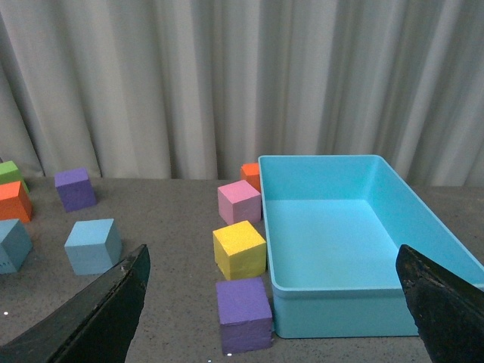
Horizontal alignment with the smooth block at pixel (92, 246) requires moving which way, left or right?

left

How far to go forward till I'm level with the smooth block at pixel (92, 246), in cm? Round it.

25

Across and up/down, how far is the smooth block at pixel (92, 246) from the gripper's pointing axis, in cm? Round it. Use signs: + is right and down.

(-22, 22)

